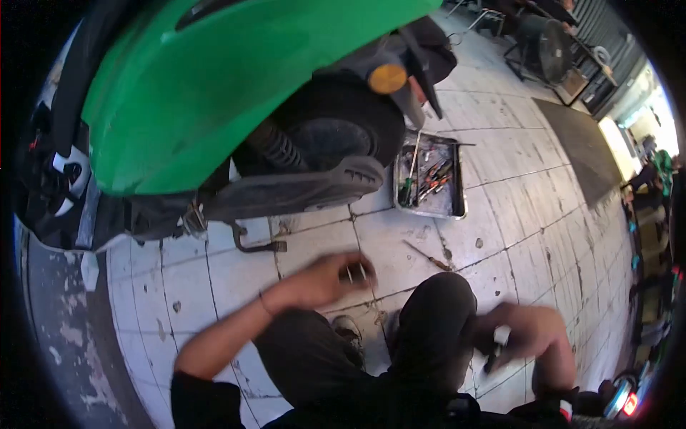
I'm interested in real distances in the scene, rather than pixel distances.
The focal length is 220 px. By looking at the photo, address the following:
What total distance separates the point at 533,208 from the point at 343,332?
103.7cm

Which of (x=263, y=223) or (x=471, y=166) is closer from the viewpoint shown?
(x=263, y=223)

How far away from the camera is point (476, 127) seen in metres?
0.93

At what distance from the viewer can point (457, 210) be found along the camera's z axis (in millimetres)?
763

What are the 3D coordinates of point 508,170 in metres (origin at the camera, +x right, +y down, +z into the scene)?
(0.773, -0.258, 0.861)

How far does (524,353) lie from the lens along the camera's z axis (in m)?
0.14

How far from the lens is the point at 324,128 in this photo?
0.44 meters

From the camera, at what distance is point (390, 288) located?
722 mm

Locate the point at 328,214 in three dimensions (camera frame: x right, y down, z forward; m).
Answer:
(-0.081, -0.031, 0.776)

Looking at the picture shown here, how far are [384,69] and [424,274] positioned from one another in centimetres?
66.2

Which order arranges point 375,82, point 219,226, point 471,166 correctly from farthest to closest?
point 471,166 → point 219,226 → point 375,82

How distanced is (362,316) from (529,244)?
2.704ft

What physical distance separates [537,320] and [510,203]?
878 mm

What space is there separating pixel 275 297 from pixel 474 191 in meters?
0.86

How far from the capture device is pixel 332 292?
0.26m

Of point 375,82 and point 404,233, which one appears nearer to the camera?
point 375,82

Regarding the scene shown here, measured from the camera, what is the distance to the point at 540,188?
85.8cm

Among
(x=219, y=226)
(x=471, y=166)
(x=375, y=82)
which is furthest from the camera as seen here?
(x=471, y=166)

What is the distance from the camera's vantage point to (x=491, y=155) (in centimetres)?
87.9

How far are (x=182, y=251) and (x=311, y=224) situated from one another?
58.6 centimetres

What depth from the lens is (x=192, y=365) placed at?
235mm

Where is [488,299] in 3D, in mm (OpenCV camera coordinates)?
(538, 301, 705)

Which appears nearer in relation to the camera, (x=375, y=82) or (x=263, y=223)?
(x=375, y=82)
